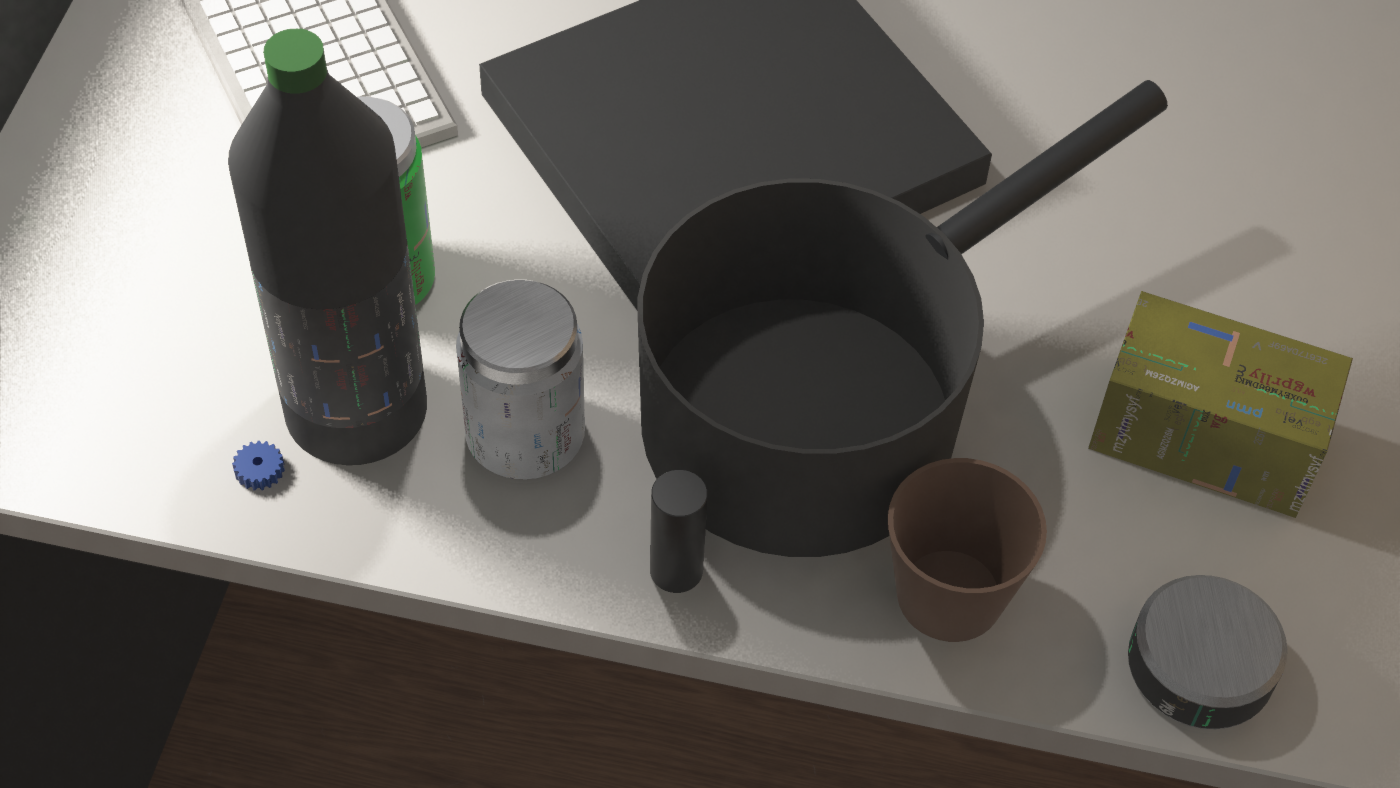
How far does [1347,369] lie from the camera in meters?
1.283

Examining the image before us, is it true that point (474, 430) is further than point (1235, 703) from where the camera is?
Yes

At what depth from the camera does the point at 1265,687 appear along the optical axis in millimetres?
1204

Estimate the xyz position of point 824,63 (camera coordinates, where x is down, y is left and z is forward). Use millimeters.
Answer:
(-225, -85, 1473)

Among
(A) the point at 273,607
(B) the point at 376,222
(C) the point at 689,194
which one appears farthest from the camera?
(A) the point at 273,607

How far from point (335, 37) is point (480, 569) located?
436mm

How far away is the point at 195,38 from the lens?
151.4 centimetres

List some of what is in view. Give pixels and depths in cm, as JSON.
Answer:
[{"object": "bottle", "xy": [329, 258], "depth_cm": 115.1}, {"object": "cylinder", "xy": [678, 530], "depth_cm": 120.9}]

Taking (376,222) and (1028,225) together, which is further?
(1028,225)

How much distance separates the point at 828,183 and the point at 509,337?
0.220 m

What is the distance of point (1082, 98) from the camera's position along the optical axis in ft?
4.938

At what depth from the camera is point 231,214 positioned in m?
1.422

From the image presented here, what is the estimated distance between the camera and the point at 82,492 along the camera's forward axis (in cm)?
129.4

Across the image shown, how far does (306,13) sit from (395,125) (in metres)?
0.262

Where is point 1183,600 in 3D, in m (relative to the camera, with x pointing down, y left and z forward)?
(0.118, -0.276, 1.233)

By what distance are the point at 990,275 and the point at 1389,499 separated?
28.6 cm

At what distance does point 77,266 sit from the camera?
1394 mm

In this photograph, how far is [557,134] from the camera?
1429 mm
